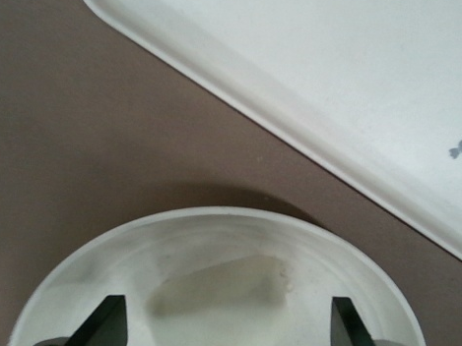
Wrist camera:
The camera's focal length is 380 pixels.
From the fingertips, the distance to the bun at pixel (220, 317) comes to 2.3 cm.
